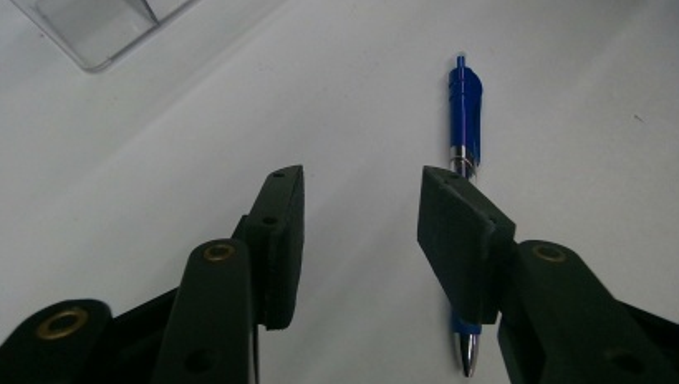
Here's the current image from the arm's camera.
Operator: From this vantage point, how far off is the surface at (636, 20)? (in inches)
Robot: 8.1 inches
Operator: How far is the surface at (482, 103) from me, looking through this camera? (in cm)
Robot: 18.6 centimetres
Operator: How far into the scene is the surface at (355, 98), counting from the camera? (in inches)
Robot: 7.2 inches
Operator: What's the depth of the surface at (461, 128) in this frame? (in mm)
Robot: 171 millimetres
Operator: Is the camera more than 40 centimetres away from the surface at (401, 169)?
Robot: no
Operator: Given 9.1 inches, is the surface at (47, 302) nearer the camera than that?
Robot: yes
